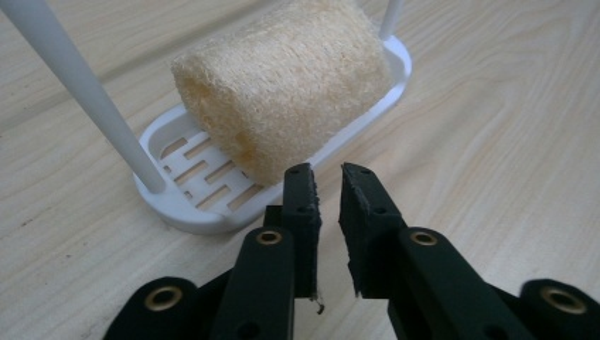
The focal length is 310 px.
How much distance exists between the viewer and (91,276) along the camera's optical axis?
127 mm

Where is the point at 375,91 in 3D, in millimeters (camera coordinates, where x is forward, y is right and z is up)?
(133, 33, 34)

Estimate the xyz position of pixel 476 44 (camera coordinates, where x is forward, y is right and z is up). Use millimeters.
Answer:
(219, 127, 90)

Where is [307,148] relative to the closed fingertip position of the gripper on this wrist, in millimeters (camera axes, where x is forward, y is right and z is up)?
(12, -6, 17)

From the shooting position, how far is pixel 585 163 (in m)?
0.18

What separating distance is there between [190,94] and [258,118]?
0.119 feet

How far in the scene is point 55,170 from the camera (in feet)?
0.48

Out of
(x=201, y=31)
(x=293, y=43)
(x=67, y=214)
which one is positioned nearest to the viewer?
(x=293, y=43)

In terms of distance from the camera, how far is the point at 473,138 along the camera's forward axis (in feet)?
0.58

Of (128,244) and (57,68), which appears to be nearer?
(57,68)

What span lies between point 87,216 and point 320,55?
0.409 ft

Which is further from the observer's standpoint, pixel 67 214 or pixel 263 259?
pixel 67 214

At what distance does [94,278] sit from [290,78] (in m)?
0.11

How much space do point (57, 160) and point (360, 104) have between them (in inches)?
5.84

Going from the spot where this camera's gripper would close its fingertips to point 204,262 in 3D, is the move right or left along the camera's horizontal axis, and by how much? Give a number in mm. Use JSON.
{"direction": "left", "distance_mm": 51}

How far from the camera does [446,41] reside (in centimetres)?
21.8

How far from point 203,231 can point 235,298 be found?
86 mm

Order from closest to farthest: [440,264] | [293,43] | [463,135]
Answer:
[440,264] < [293,43] < [463,135]

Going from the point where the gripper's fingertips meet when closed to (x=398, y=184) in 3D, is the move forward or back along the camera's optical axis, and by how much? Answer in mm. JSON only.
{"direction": "forward", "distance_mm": 46}

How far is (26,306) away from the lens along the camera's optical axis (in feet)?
0.39

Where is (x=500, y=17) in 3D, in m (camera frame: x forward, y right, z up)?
(0.237, 0.156, 0.119)

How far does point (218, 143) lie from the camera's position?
13.9cm

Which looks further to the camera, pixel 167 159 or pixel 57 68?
pixel 167 159

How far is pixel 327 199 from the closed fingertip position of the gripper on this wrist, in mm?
40

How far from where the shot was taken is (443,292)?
0.05 m

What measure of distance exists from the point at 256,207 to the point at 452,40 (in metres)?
0.19

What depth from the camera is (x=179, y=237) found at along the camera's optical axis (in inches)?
5.41
